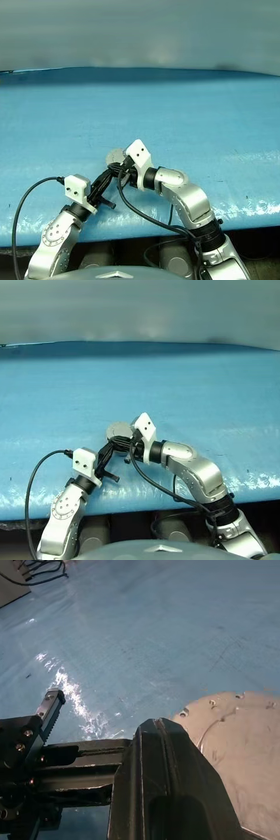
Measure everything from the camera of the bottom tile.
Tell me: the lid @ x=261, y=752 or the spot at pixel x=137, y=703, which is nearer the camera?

The lid @ x=261, y=752

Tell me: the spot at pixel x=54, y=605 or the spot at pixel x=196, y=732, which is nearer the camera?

The spot at pixel x=196, y=732

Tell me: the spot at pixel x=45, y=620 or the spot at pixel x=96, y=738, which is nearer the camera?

The spot at pixel x=96, y=738

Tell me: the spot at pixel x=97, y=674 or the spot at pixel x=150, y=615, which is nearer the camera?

The spot at pixel x=97, y=674

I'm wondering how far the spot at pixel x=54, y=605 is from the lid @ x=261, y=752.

About 516 millimeters

